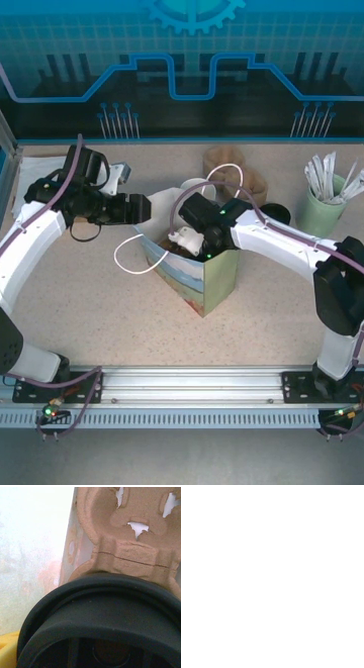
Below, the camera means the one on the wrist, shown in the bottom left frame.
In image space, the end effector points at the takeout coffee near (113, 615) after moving up.
